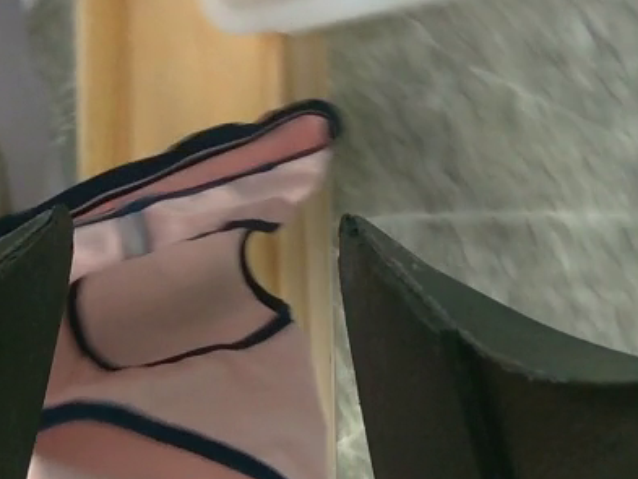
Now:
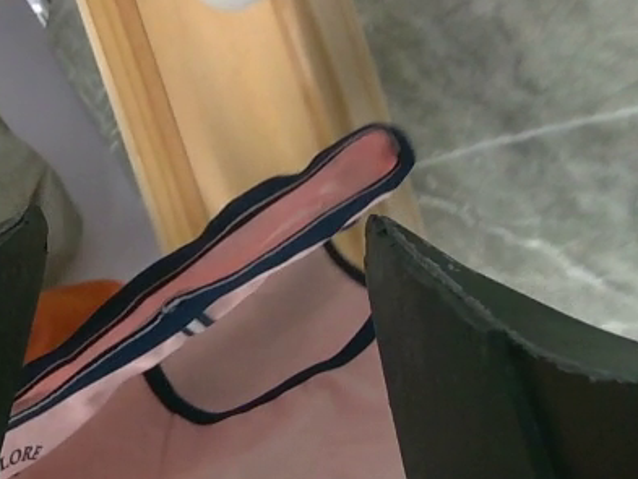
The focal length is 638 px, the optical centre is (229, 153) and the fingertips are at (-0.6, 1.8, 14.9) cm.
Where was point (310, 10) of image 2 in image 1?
[290, 59]
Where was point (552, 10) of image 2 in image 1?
[487, 117]
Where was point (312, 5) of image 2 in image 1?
[292, 56]
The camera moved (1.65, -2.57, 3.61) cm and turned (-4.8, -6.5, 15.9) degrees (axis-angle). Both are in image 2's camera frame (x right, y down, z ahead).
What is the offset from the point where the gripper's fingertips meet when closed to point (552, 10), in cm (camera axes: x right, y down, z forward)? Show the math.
In image 1: (487, 117)
Lens distortion: small
With the camera's turn undone = (487, 117) rotated by (4.8, 6.5, -15.9) degrees = (550, -25)
Disparity in y = -25 - 10 = -35 px
Pixels from centre = -25 - 153 = -178 px
Depth = (focal length * move down - pixels from centre * move ahead) / disparity = (638 * (-2.57) - (-178) * 3.61) / (-35) = (-1639.66 - (-642.58)) / (-35) = -997.08 / (-35) = 28.5 cm
Right of the camera ≈ 14.6 cm
Down from the camera ≈ -6.5 cm
Offset = (right, down, depth) - fingertips = (14.6, -6.5, 28.5) - (-0.6, 1.8, 14.9) = (15.2, -8.3, 13.6) cm
Between the fingers? no
